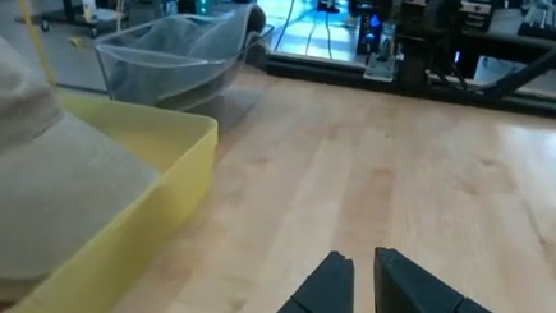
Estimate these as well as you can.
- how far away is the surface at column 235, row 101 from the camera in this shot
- 0.629 metres
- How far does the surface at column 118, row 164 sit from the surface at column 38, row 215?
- 0.061 metres
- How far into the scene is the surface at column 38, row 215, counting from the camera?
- 0.248 metres
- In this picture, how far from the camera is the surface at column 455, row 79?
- 0.728 metres
